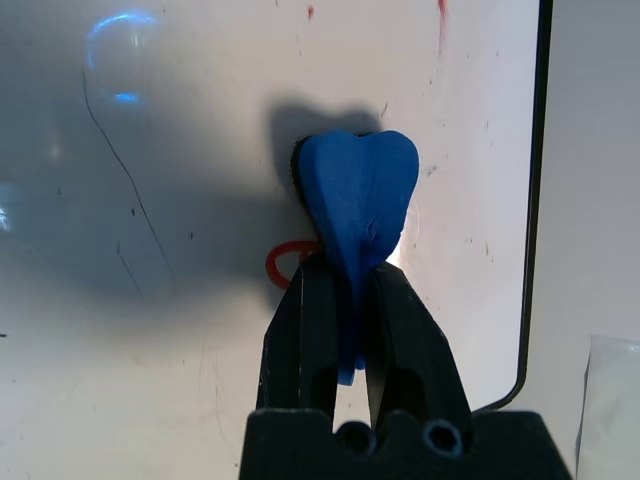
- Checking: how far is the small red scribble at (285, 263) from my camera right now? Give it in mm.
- The distance from the camera to the small red scribble at (285, 263) is 133 mm.
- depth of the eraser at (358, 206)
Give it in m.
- The estimated depth of the eraser at (358, 206) from the camera is 0.106 m.
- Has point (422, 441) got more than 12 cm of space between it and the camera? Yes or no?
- No
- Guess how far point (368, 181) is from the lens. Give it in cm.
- Point (368, 181) sits 10.6 cm from the camera.
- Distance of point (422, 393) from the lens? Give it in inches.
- Measured from the camera, point (422, 393) is 2.8 in away.
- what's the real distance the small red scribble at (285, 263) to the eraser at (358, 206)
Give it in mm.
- In the real scene, the small red scribble at (285, 263) and the eraser at (358, 206) are separated by 39 mm, point to point.
